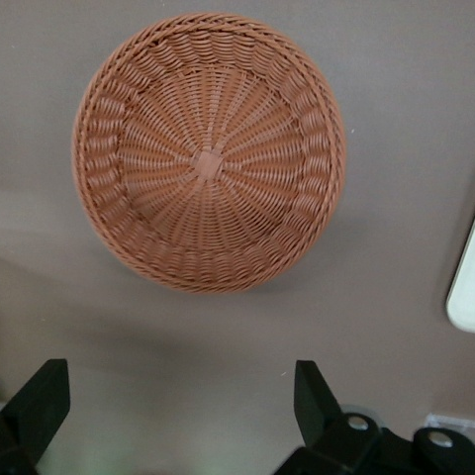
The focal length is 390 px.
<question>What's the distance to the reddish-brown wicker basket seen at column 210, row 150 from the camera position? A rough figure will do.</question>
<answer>about 453 millimetres</answer>
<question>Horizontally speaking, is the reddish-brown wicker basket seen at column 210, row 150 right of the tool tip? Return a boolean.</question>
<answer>true</answer>
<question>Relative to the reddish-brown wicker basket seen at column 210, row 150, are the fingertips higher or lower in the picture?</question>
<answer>lower</answer>
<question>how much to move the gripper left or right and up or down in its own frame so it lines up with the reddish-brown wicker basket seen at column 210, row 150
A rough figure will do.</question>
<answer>right 10 millimetres / up 111 millimetres</answer>
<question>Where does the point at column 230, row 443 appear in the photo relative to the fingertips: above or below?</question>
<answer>below</answer>
